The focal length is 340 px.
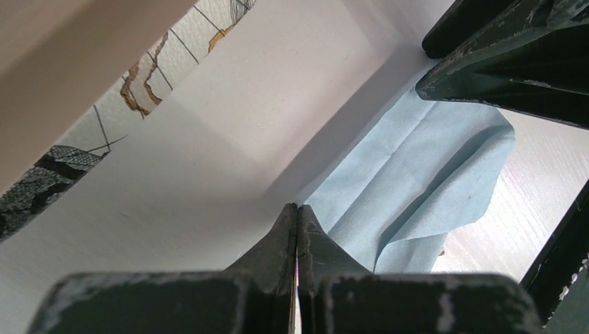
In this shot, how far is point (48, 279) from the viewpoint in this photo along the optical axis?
0.123 m

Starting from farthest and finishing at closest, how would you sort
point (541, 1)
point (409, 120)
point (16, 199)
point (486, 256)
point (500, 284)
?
point (486, 256)
point (409, 120)
point (541, 1)
point (16, 199)
point (500, 284)

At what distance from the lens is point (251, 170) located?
0.148 meters

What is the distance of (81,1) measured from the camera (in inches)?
4.57

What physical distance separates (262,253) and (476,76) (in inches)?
4.66

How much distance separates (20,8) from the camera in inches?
4.38

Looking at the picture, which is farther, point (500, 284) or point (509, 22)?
point (509, 22)

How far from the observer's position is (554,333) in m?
0.232

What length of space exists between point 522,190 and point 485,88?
10.4 centimetres

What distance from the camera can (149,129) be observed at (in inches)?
5.22

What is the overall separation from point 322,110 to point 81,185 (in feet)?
0.336

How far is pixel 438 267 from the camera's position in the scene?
0.192 meters

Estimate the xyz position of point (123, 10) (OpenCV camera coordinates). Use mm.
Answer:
(-57, -52, 114)

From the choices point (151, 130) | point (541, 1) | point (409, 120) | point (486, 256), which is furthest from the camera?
point (486, 256)

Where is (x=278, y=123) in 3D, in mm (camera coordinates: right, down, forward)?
(-7, -19, 151)

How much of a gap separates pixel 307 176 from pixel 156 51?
90 millimetres

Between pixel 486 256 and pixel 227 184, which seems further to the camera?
pixel 486 256

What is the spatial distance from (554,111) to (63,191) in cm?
16.7

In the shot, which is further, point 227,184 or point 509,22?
point 227,184

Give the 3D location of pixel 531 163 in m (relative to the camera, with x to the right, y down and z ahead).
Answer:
(0.153, -0.002, 0.215)

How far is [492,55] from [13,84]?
0.163m

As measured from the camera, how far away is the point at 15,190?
7.5 cm

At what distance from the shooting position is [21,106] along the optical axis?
0.355 feet
